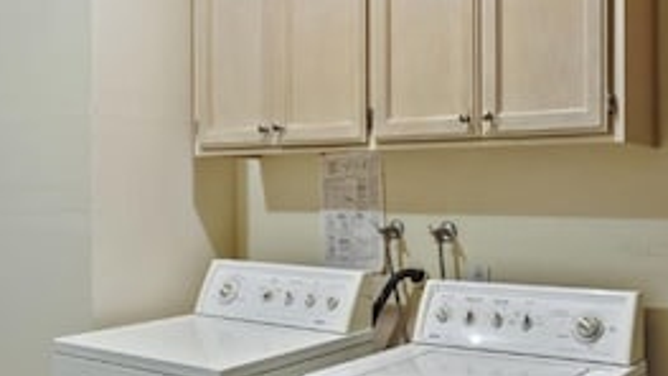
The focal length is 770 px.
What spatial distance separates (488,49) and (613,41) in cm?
32

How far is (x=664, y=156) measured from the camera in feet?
6.27

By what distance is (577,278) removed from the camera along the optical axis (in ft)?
6.73

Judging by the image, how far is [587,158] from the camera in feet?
6.71

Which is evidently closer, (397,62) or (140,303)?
(397,62)

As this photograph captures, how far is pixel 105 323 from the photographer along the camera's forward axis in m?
2.48

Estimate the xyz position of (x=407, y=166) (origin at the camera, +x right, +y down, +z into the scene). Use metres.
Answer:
(0.24, -0.07, 2.41)

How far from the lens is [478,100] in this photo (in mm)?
1958

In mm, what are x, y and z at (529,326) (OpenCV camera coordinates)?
(510, 359, 1939)

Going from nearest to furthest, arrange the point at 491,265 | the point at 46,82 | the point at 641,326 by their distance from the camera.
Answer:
1. the point at 641,326
2. the point at 491,265
3. the point at 46,82

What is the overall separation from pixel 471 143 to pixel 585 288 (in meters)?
0.50

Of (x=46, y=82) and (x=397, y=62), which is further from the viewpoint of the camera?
(x=46, y=82)

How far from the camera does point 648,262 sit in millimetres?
1931

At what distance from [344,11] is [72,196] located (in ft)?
3.35

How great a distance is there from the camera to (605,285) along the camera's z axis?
2.00 meters

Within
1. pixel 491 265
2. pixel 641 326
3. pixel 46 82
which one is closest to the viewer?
pixel 641 326

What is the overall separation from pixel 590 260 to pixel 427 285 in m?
0.46

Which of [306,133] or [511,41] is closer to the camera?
[511,41]

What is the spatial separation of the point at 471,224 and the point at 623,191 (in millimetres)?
476

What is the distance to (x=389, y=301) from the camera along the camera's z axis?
242 cm

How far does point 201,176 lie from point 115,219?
1.16ft

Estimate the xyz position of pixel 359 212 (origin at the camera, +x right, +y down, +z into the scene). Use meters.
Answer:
(0.09, 0.08, 2.53)

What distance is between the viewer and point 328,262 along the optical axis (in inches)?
103
